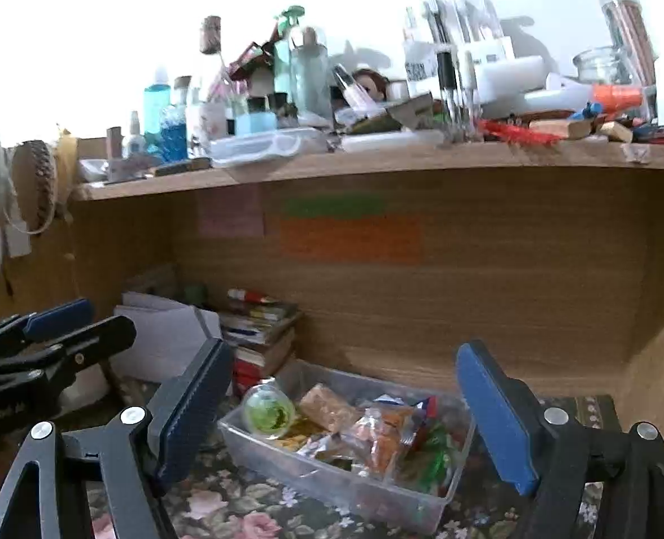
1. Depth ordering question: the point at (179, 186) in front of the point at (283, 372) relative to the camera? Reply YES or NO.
YES.
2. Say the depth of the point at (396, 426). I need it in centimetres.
27.7 cm.
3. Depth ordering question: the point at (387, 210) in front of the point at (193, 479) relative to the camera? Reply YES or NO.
NO.
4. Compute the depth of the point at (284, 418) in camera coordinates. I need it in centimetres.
33.2 cm.
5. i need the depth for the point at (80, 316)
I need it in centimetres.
19.8 cm.
